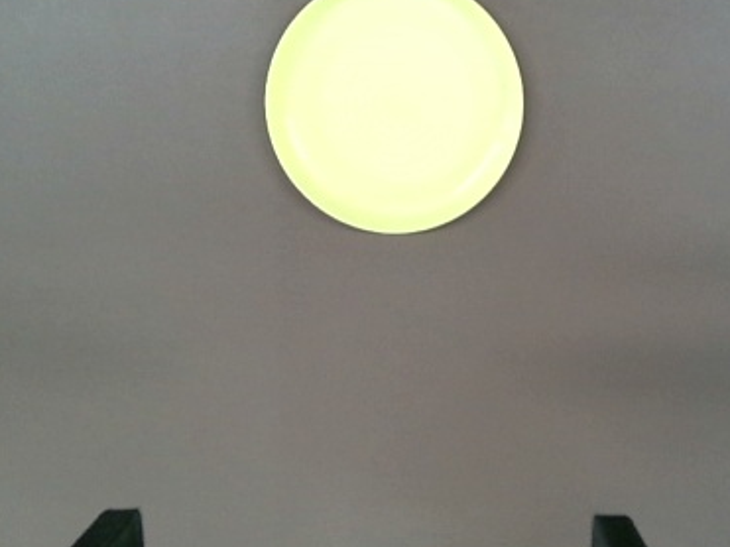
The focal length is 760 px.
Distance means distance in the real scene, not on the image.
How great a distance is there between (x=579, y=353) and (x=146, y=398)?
0.351 meters

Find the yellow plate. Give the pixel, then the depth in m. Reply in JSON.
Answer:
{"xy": [396, 99], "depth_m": 0.557}

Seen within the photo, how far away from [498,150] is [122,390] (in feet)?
1.168

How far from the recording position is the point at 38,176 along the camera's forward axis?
0.596 meters

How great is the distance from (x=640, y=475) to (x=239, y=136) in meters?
0.421

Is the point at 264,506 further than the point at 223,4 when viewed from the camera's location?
Yes

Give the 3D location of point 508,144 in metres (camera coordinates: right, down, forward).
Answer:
(0.106, -0.094, 0.549)

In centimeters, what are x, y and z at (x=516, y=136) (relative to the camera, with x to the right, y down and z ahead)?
(11.1, -10.0, 54.6)

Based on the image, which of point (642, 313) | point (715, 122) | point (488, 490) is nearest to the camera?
point (715, 122)

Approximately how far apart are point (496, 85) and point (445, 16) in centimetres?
6.1

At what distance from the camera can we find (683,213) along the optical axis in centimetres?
56.1

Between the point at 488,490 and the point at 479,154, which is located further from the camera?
the point at 488,490

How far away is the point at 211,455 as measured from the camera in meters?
0.643

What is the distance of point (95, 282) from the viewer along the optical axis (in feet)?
2.012

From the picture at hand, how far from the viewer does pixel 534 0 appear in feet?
1.752

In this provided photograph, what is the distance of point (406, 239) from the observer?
58.5 centimetres

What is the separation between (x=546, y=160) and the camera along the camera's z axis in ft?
1.841

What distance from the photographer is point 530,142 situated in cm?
55.9
